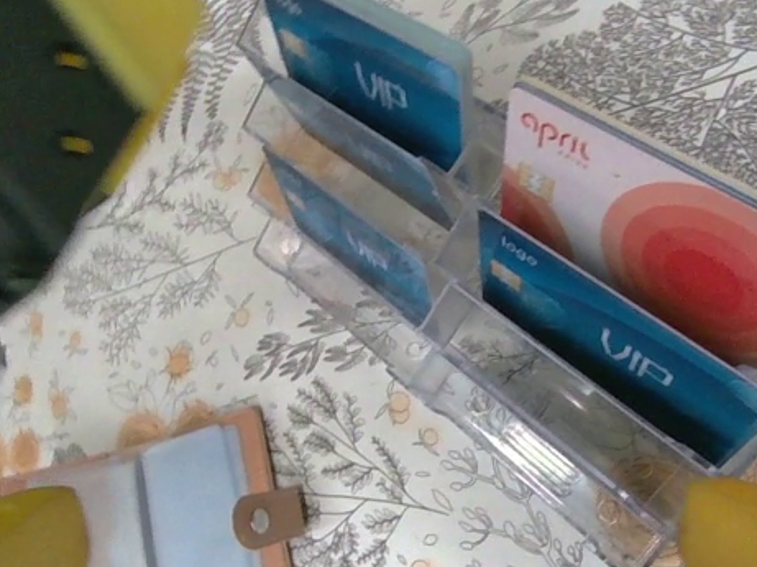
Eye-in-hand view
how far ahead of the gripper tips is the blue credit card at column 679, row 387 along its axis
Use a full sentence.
The gripper's remaining advance to be level with the blue credit card at column 679, row 387 is 2.6 in.
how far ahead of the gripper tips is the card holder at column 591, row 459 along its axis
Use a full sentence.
The gripper's remaining advance to be level with the card holder at column 591, row 459 is 4.6 in.
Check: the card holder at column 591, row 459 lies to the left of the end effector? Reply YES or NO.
NO
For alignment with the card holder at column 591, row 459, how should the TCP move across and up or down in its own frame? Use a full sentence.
Aligning the claw with the card holder at column 591, row 459 in the gripper's frame takes 3.2 in to the right and 3.7 in down.
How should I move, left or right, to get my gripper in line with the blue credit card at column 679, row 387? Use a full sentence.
The blue credit card at column 679, row 387 is positioned to the gripper's right.
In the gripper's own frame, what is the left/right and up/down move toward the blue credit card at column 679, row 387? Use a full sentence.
In the tool frame, pointing the fingers straight at the blue credit card at column 679, row 387 calls for a shift of 3.0 in to the right and 0.9 in down.
